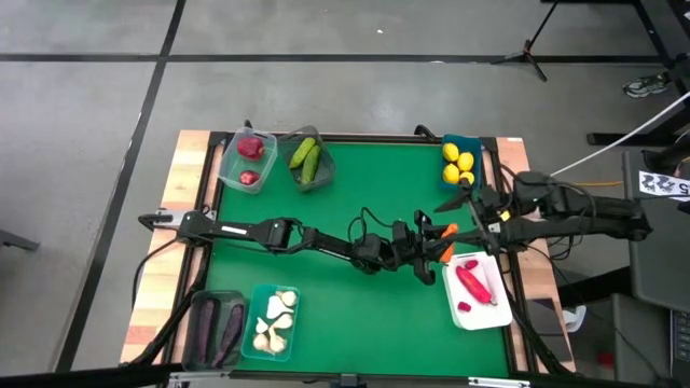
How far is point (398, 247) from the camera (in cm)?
79.2
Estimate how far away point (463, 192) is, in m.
0.778
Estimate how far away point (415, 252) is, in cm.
79.8
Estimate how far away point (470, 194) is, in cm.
77.5
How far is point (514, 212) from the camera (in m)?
0.736
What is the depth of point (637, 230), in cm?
77.2
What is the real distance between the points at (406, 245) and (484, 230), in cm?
16.9
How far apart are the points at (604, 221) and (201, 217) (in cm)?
102.4
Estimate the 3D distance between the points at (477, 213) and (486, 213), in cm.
2.8
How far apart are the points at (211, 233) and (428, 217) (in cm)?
56.3
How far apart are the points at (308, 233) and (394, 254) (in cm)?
21.3
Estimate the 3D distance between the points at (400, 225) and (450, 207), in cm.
12.4
